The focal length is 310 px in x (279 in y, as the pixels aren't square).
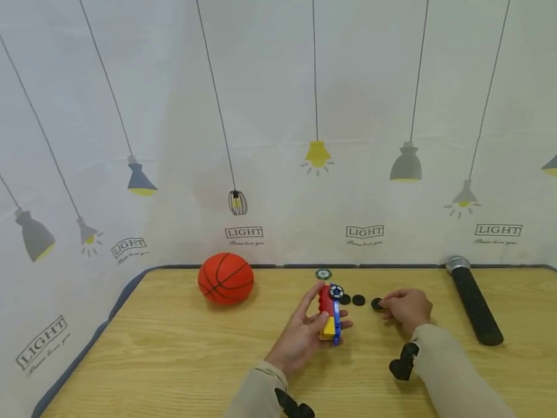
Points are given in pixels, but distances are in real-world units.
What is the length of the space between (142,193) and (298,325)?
0.464 meters

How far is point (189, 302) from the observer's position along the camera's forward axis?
0.710 meters

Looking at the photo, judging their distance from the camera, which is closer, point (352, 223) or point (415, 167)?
point (415, 167)

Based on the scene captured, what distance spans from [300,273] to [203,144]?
41.7 cm

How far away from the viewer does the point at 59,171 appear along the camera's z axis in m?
0.581

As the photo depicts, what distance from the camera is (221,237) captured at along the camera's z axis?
771mm

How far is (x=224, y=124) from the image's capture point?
24.44 inches

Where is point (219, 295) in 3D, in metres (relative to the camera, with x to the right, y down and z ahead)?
(-0.121, 0.196, 0.638)

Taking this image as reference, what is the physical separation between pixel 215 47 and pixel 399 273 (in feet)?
2.170

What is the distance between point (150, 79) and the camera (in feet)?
1.872

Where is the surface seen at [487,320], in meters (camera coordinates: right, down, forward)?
(0.388, 0.229, 0.560)

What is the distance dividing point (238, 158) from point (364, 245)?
37.0cm

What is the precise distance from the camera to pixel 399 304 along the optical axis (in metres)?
0.555

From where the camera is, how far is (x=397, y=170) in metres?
0.633

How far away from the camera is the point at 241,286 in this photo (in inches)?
26.01

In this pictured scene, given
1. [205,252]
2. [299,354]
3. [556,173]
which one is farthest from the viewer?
[205,252]

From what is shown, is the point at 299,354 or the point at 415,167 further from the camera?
the point at 415,167

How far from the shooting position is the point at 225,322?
2.138ft

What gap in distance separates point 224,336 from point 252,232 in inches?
10.30

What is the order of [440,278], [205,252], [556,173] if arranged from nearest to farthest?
1. [556,173]
2. [440,278]
3. [205,252]

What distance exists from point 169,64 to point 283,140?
25.2cm

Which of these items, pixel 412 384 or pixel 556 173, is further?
pixel 556 173

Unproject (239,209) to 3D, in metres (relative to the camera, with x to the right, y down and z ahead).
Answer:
(-0.092, 0.002, 0.728)
